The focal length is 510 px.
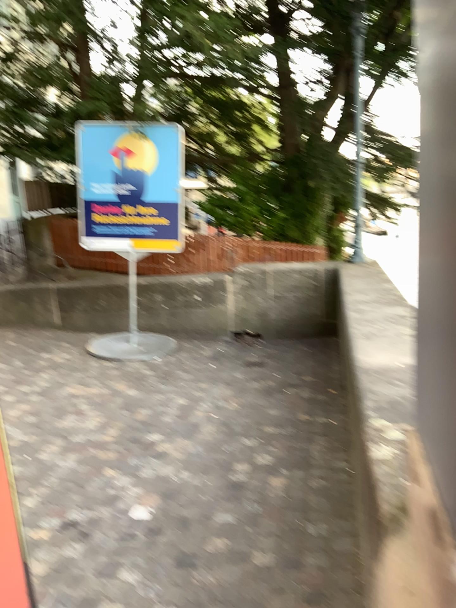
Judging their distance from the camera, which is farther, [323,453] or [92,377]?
[92,377]

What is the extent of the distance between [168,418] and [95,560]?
1.50m

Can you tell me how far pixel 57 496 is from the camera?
103 inches

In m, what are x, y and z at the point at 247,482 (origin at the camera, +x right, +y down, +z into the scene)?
(0.10, 0.95, 2.68)

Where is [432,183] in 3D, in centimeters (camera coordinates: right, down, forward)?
(32, -19, 81)

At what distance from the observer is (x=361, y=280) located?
173 inches

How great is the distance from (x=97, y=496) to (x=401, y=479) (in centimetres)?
185

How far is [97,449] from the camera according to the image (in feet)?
10.3

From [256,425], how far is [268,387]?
0.78m

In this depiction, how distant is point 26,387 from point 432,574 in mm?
4022

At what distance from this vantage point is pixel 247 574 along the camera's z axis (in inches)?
78.7

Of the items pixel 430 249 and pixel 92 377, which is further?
pixel 92 377

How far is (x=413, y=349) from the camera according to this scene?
246 centimetres

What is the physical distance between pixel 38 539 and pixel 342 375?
2.81 metres

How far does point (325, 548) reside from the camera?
2.11 m

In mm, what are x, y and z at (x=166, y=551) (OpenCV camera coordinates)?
(-266, 1058, 2166)

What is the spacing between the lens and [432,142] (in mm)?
816

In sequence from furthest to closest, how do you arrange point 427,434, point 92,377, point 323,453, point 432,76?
point 92,377 > point 323,453 > point 427,434 > point 432,76

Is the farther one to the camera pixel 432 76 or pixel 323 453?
pixel 323 453

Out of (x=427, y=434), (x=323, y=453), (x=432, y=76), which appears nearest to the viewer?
(x=432, y=76)

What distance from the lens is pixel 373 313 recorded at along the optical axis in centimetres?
320

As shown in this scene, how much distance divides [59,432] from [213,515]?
57.5 inches

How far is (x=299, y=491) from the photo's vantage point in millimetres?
2547
